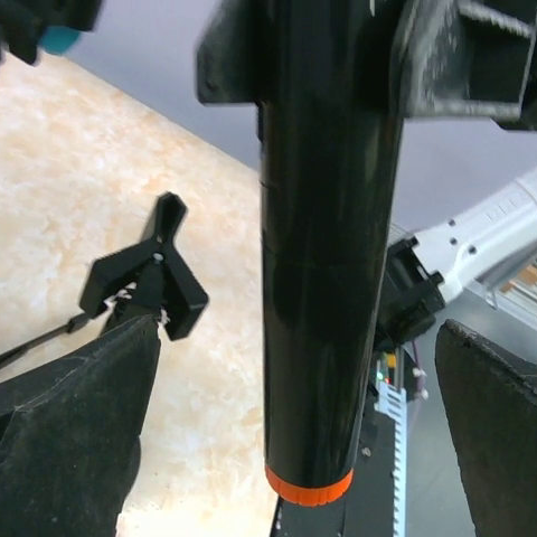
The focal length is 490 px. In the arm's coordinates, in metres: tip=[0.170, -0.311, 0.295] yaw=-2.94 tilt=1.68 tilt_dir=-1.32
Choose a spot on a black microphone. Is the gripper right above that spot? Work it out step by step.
Black microphone: pixel (330, 224)
Where the gripper would land: (291, 331)
Offset right in the picture ≈ -0.011 m (measured in the arm's xy plane; from this camera angle, the point appears right of the landing spot)
Offset up in the picture ≈ -0.002 m
Picture right, in the arm's axes = (cos(yaw), sin(yaw)) = (cos(-2.94), sin(-2.94)) = (-0.980, -0.200)
Picture up, in the arm's axes = (-sin(yaw), cos(yaw)) = (0.200, -0.980)
Move = offset right × picture right + offset up × picture up = -0.011 × (-0.980, -0.200) + (-0.002) × (0.200, -0.980) = (0.010, 0.004) m
New position = tip + move = (0.170, -0.311) + (0.010, 0.004) = (0.180, -0.307) m
Length of the move = √(0.010² + 0.004²) = 0.011 m
Lined up (within 0.02 m)? 0.011 < 0.02, so yes
